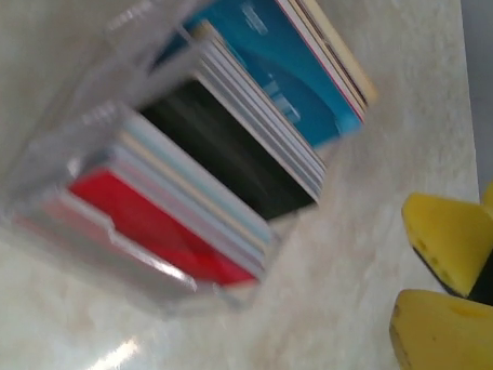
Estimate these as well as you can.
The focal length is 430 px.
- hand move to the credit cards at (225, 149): 1.3 centimetres to the right; 0.5 centimetres up; 7.1 centimetres forward
